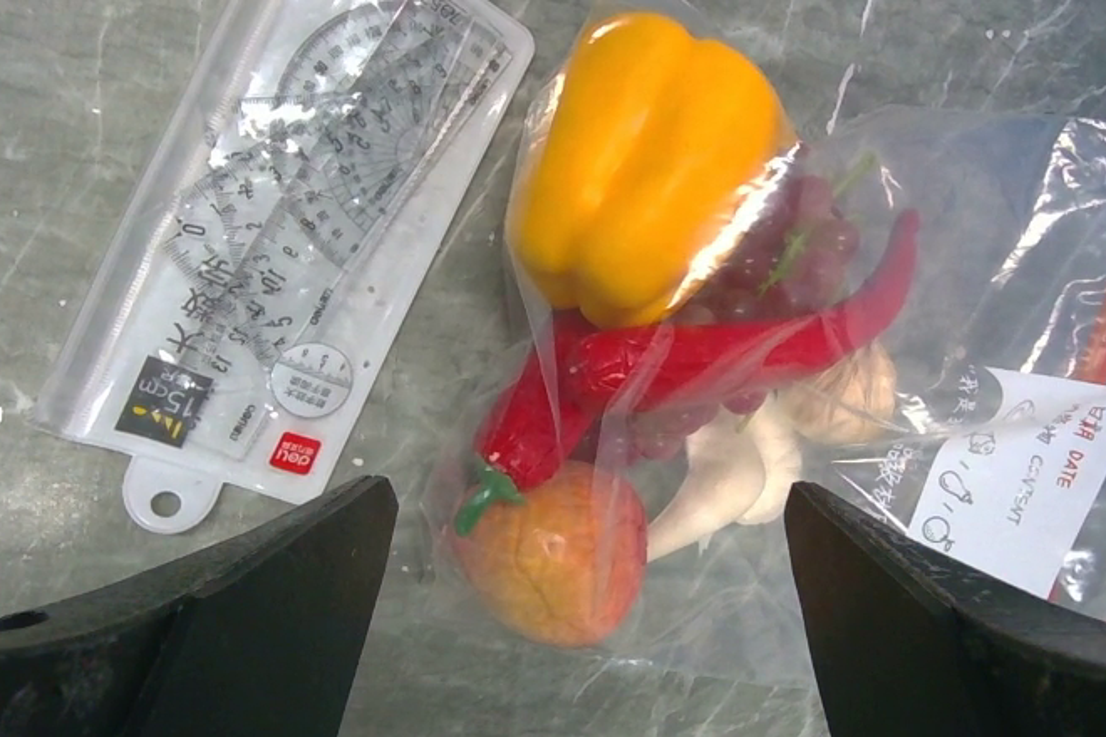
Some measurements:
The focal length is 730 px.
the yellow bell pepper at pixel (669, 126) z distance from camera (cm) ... 19
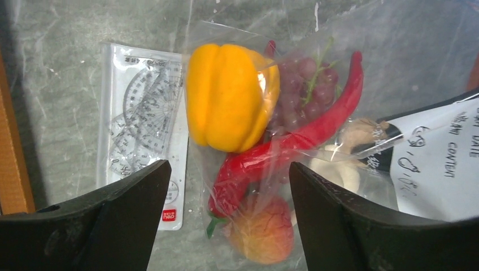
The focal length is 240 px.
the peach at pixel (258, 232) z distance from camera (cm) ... 20
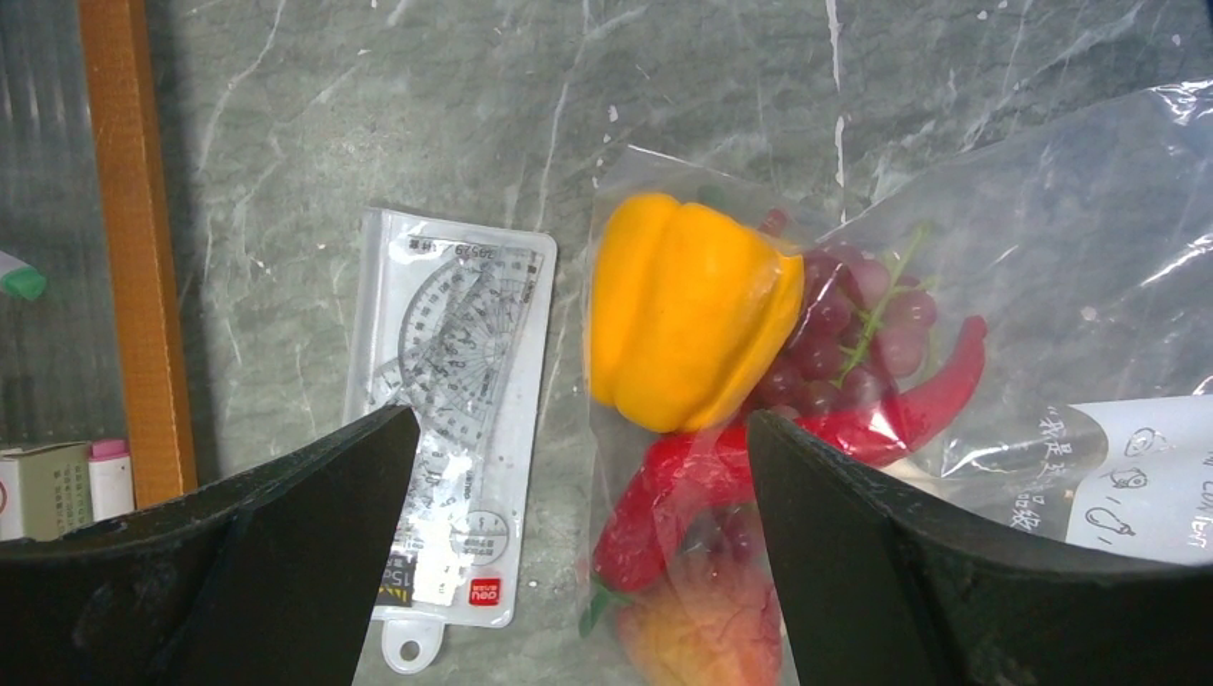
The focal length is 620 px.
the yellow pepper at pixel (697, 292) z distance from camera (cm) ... 20
